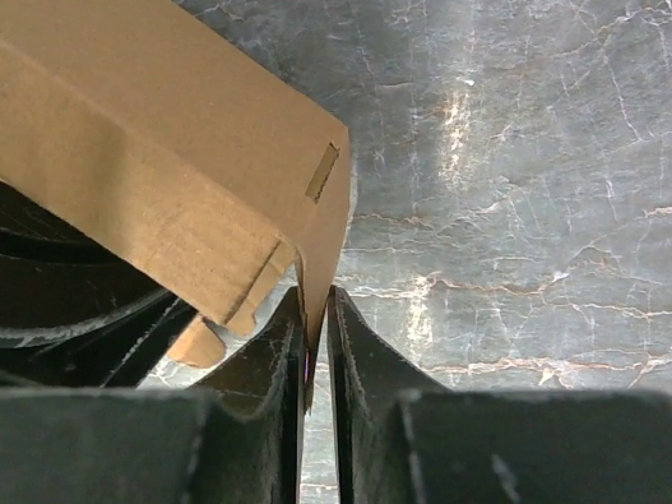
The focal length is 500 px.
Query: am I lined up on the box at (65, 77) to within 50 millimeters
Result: No
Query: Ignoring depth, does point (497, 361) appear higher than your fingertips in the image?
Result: No
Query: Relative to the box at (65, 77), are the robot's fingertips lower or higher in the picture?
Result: Lower
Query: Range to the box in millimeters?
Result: 96 millimeters
